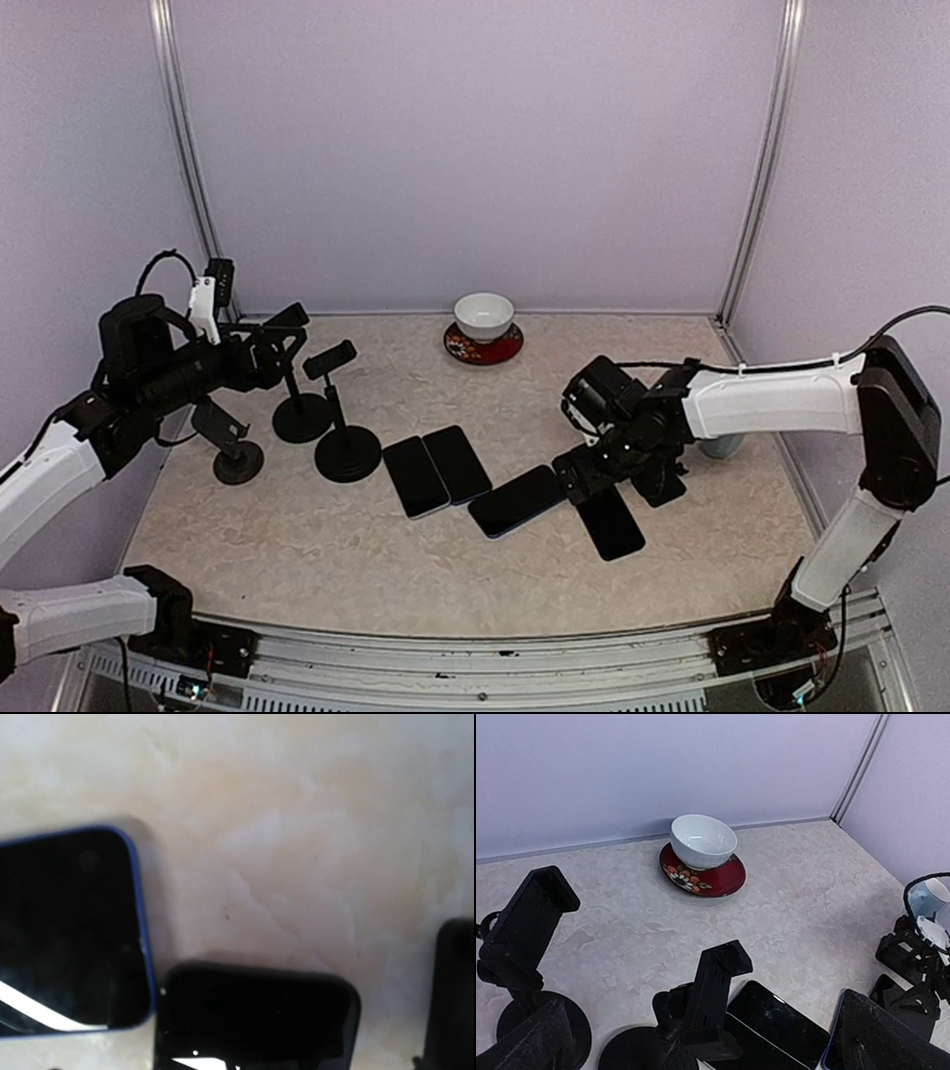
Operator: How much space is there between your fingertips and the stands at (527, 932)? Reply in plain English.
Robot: From the fingertips, the distance to the stands at (527, 932) comes to 126 mm.
